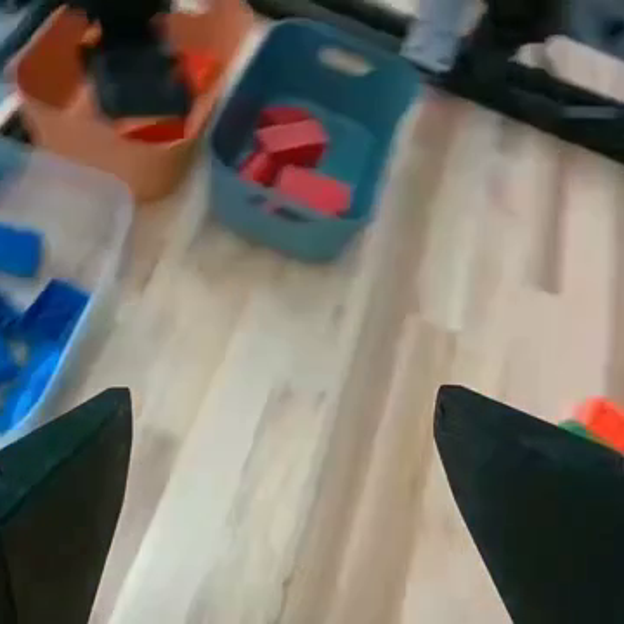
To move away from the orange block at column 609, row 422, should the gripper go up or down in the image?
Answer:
Up.
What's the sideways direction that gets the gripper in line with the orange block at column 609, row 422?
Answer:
Right.
